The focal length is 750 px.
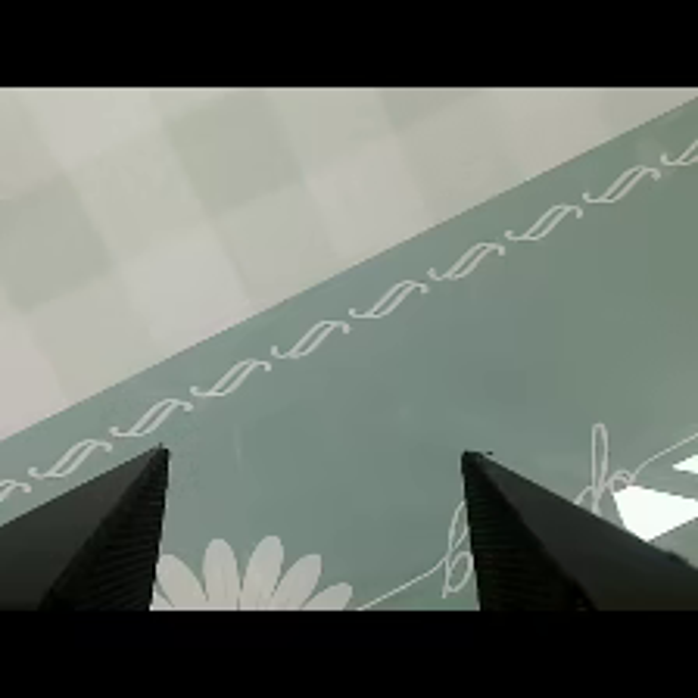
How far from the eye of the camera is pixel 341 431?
0.995 ft

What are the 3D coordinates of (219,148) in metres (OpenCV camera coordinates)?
(-0.039, -0.079, 0.277)

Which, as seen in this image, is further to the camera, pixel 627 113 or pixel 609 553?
pixel 627 113

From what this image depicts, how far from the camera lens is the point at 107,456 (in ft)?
0.955

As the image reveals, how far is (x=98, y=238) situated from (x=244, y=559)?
0.140m

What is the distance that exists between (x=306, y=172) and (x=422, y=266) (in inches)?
2.28

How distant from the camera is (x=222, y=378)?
292mm

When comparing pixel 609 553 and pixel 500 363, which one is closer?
pixel 609 553

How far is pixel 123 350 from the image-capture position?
285 millimetres

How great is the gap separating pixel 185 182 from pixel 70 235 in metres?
0.046

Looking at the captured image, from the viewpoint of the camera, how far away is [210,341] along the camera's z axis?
11.38 inches

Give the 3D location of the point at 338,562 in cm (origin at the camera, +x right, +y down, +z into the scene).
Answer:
(0.5, 8.4, 31.3)

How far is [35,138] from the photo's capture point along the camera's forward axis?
0.876 feet

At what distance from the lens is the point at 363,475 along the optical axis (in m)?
0.308

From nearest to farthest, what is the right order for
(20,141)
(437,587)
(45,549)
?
1. (45,549)
2. (20,141)
3. (437,587)

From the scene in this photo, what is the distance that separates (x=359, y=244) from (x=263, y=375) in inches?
2.50

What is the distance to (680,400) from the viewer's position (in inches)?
12.77

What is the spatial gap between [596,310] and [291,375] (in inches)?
5.11

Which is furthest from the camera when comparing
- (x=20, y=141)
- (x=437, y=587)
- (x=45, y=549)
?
(x=437, y=587)

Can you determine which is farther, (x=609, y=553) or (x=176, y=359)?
(x=176, y=359)

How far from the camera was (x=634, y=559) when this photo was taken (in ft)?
0.275

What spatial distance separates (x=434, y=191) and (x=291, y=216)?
0.187 ft

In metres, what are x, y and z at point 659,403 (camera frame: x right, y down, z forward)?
(0.144, 0.018, 0.323)
